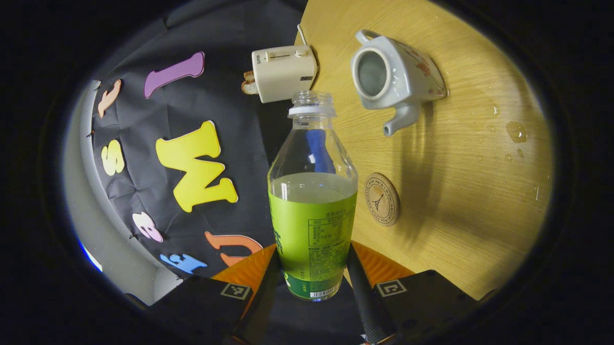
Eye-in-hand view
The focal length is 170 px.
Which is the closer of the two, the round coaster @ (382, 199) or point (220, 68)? round coaster @ (382, 199)
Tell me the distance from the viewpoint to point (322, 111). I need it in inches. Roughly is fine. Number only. 4
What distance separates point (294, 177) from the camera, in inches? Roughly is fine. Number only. 3
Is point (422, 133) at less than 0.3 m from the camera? yes
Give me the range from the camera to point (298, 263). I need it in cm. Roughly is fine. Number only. 9
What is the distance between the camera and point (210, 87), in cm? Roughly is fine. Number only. 42
